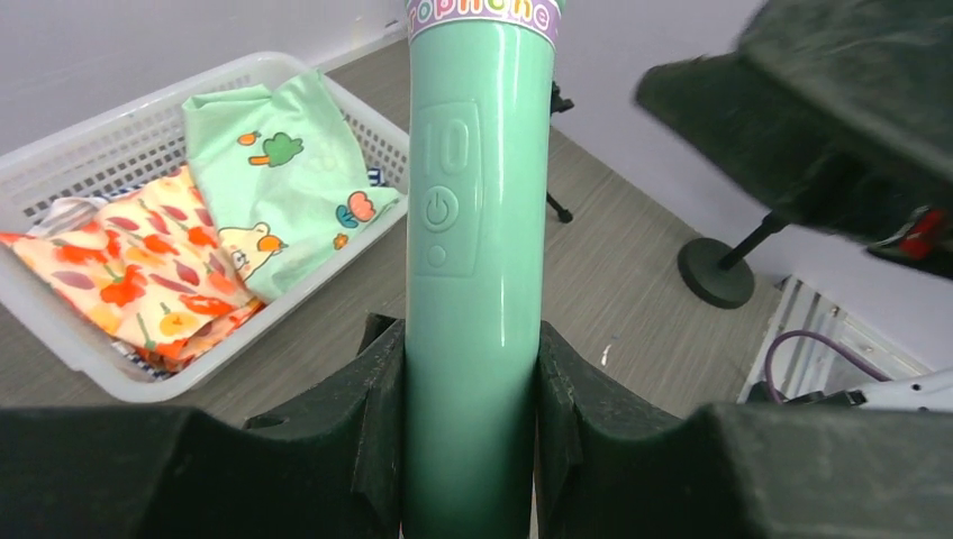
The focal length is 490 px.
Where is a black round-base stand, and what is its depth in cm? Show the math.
Location: (723, 286)
Edge pixels: (686, 243), (745, 302)
Size in the image = sqrt((745 - 686)^2 + (302 - 243)^2) = 83 px
Real size: about 10.7 cm
Depth = focal length * real size / size in the image = 490 * 10.7 / 83 = 63.2 cm
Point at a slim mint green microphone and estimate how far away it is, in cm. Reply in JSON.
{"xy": [481, 39], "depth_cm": 10.1}
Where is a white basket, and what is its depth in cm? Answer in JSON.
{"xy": [117, 151], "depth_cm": 45.9}
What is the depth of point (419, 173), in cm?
10.7
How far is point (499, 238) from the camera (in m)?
0.104
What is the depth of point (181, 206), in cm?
48.1
